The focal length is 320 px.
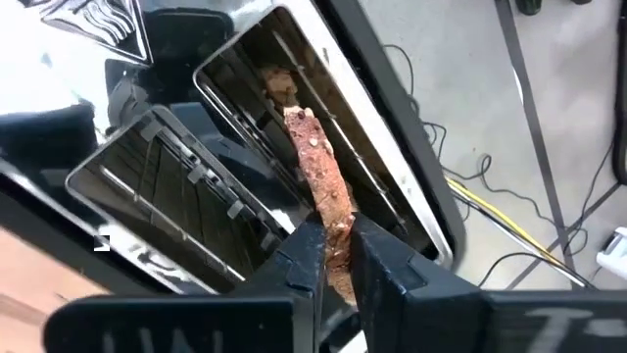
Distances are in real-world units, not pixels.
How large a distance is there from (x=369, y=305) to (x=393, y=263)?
22 mm

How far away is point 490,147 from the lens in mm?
1395

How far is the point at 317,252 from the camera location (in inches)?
3.06

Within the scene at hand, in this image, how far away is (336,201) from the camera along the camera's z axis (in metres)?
0.099

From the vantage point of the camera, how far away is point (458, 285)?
6.3 centimetres

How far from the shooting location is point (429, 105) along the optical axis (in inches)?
47.48

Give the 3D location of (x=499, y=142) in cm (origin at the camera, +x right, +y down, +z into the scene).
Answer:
(80.9, -15.0, 140.3)

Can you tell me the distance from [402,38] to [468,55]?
0.298 metres

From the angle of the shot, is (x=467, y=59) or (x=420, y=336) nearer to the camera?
(x=420, y=336)

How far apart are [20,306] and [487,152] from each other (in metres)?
1.519

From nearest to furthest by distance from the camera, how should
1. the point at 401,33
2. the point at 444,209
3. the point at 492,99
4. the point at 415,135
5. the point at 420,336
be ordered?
the point at 420,336 → the point at 415,135 → the point at 444,209 → the point at 401,33 → the point at 492,99

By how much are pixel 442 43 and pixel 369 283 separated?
4.026 feet

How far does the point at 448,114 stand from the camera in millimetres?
1249

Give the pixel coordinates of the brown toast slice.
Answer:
(315, 161)

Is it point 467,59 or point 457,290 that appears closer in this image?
point 457,290

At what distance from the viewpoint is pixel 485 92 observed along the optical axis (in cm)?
127.1

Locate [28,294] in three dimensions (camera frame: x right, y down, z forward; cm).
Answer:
(-23.3, 9.6, 26.3)

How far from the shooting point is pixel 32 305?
267mm
